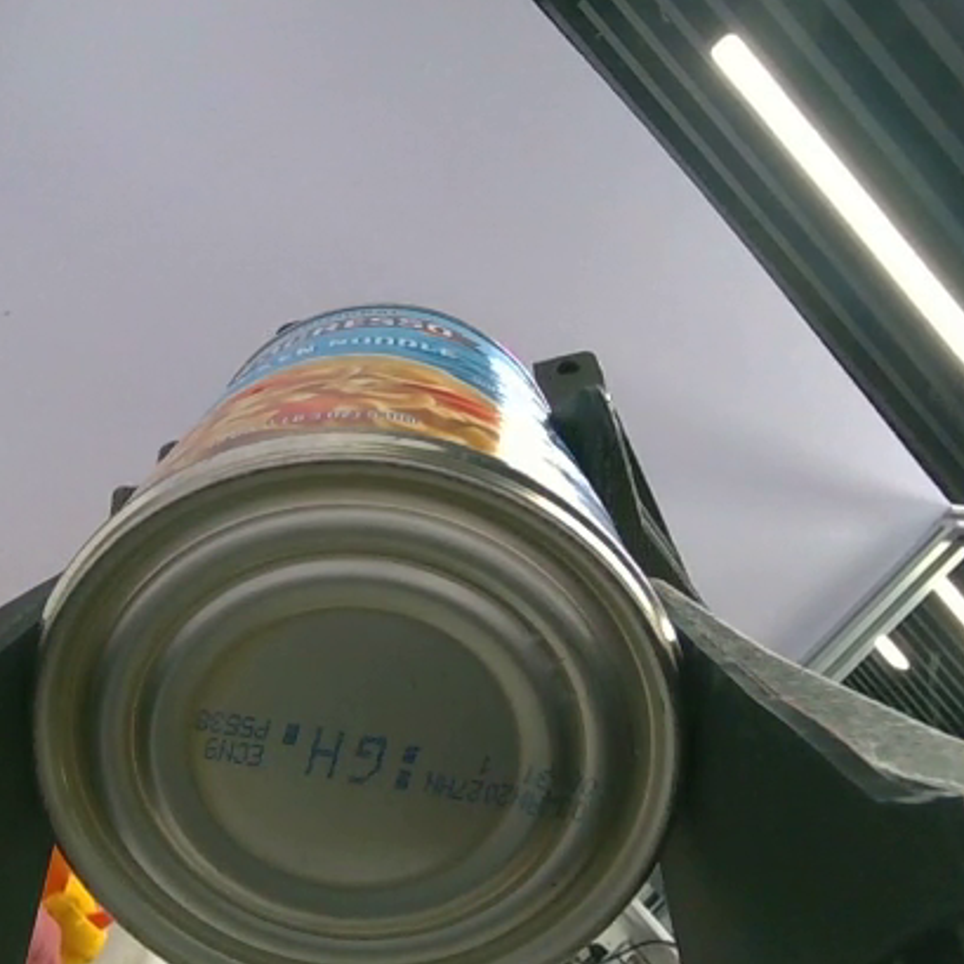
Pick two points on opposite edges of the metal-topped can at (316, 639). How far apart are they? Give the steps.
Actual size: about 7.8 cm
Endpoints: (141, 485), (621, 908)
Size in pixels = sqrt((621 - 141)^2 + (908 - 485)^2) = 640 px
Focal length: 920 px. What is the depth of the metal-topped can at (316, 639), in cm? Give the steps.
Depth = focal length * actual size / size in pixels = 920 * 7.8 / 640 = 11.2 cm
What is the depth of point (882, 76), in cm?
206.7
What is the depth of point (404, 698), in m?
0.108
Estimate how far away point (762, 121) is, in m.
2.363
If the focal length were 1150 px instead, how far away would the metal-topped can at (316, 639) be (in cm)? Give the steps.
Depth = focal length * actual size / size in pixels = 1150 * 7.8 / 640 = 14.0 cm
